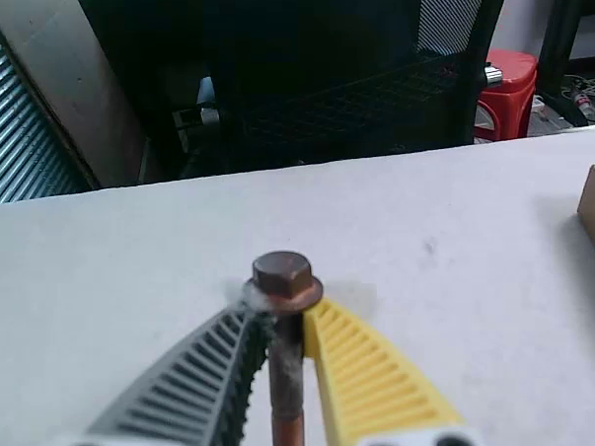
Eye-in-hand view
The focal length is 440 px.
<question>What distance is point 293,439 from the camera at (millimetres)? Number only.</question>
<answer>139</answer>
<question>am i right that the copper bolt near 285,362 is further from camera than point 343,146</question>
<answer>No</answer>
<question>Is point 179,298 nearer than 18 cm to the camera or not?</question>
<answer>No</answer>
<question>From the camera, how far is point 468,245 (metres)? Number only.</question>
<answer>0.332</answer>
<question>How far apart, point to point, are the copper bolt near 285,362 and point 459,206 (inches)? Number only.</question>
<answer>11.3</answer>
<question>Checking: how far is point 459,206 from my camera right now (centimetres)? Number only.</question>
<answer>37.0</answer>
